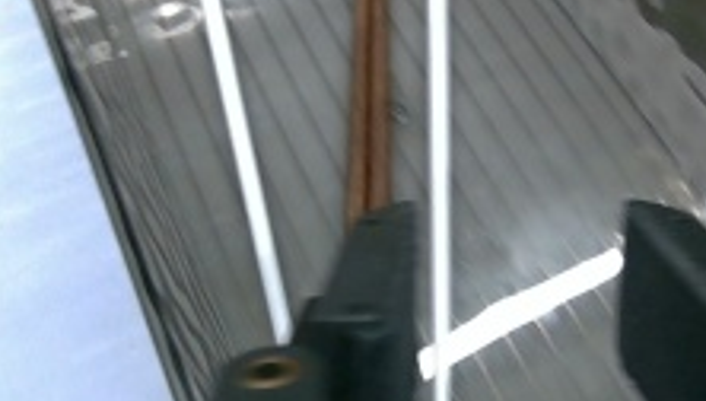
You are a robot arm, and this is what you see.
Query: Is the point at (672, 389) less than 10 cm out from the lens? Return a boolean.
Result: True
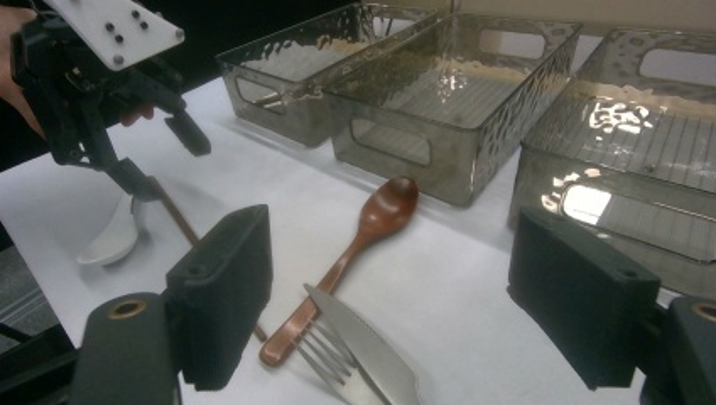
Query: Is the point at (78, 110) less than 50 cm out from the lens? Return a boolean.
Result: True
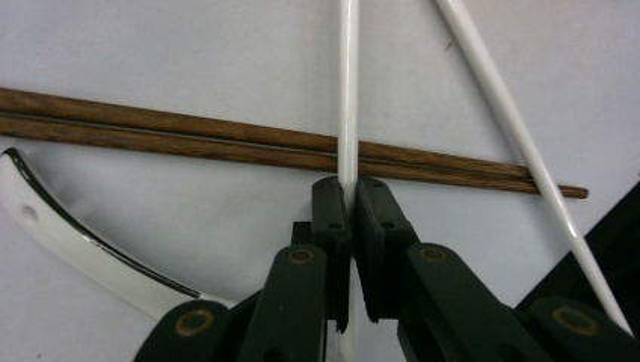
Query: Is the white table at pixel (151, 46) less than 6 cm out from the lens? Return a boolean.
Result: False
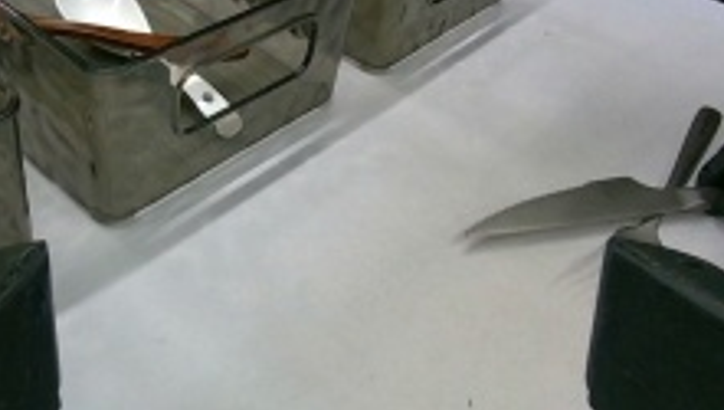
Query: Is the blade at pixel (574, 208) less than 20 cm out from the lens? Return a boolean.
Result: False
